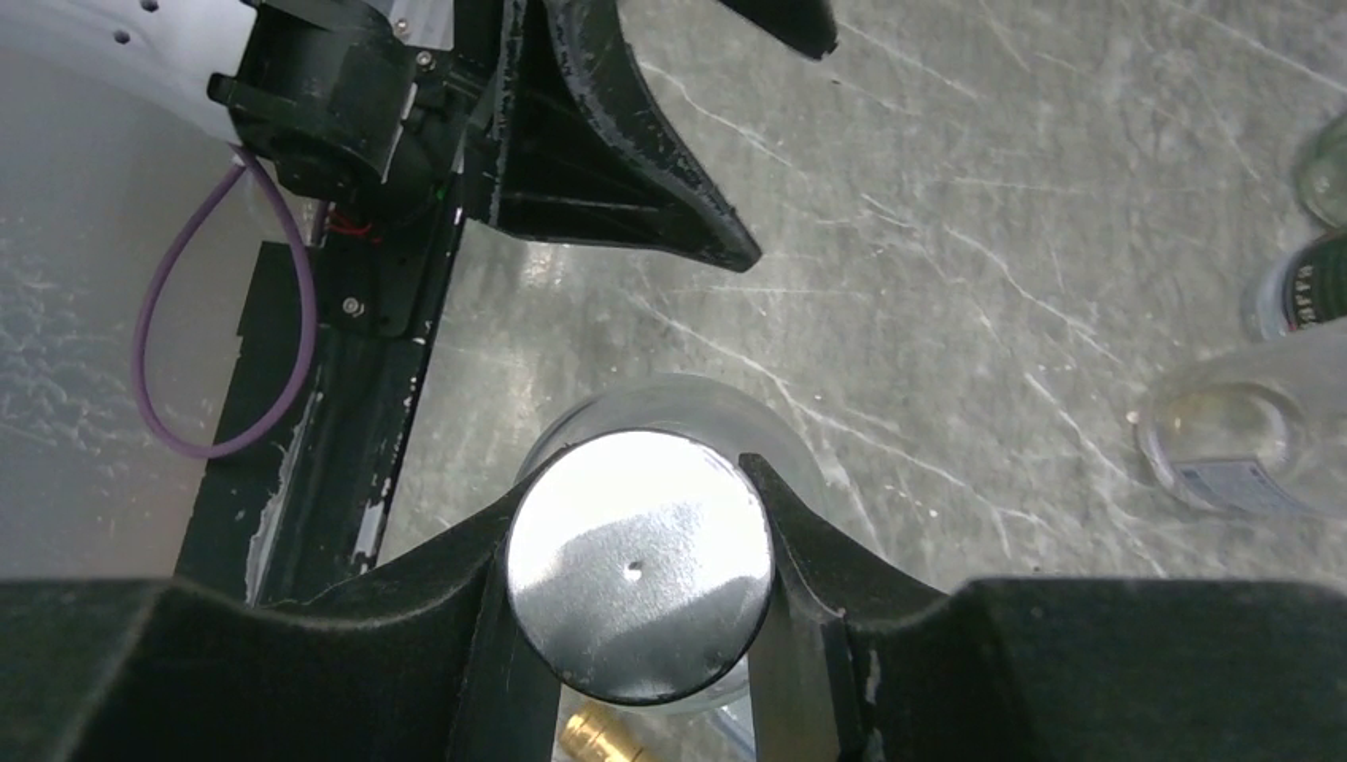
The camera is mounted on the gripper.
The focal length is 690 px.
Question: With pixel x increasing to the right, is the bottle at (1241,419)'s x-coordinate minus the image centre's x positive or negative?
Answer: positive

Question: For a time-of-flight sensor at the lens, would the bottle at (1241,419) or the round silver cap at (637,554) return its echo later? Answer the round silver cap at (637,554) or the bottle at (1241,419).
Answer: the bottle

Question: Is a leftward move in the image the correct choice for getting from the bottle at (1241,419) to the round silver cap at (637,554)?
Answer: yes

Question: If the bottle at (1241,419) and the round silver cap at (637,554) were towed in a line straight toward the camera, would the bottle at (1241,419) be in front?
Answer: no

